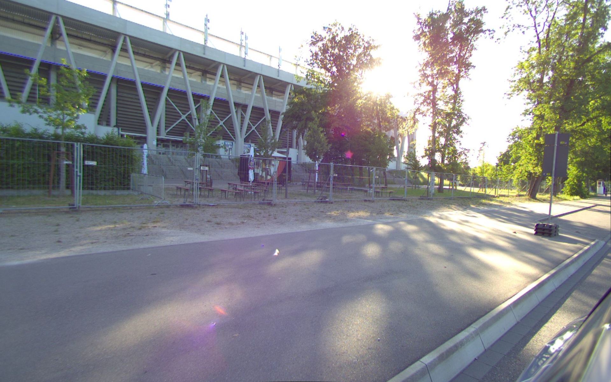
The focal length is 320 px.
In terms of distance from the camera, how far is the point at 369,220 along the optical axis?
10430 mm

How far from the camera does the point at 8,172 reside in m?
12.7

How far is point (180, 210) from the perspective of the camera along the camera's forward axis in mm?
10520

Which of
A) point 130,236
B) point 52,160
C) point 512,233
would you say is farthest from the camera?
point 52,160

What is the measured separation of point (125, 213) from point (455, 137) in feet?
109

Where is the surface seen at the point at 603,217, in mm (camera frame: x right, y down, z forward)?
(15442, 1505, 16158)

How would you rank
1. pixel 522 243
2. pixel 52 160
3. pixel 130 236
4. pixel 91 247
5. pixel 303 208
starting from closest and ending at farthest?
pixel 91 247
pixel 130 236
pixel 522 243
pixel 303 208
pixel 52 160

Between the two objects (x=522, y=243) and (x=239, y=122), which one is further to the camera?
(x=239, y=122)

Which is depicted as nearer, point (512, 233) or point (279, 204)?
point (512, 233)

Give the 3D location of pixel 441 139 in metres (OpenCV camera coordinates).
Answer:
(13.85, -4.52, 31.14)

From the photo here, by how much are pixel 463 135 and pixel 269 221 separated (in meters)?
32.6

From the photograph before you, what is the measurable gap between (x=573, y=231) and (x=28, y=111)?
22.2 meters

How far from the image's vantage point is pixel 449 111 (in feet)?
96.0

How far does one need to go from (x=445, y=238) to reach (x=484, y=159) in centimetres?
5101

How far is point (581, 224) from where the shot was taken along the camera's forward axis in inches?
524

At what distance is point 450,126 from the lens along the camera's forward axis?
112 ft

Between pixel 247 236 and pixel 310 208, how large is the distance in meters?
6.48

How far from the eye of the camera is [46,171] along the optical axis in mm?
13305

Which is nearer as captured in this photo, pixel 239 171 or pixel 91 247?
pixel 91 247

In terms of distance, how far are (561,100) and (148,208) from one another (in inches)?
1362

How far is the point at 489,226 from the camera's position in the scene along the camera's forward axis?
33.6ft

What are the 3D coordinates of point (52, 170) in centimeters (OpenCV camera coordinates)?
(-926, -62, 1179)

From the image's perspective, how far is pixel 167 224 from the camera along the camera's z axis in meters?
7.83
